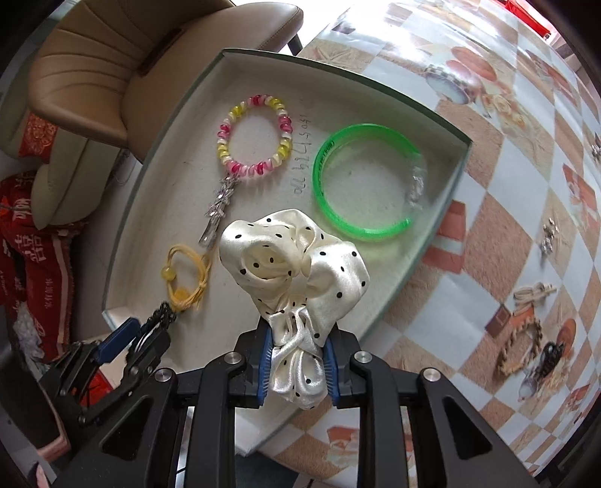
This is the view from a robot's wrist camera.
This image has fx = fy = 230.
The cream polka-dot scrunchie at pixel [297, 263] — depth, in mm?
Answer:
98 mm.
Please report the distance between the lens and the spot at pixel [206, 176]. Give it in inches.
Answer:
Roughly 6.8 in.
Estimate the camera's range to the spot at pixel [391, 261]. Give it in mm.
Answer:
Approximately 142 mm.
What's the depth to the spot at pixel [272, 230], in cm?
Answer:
Roughly 9.7 cm from the viewpoint.
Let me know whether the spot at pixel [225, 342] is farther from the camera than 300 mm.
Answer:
No.
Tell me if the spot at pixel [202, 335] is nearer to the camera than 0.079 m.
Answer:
No.
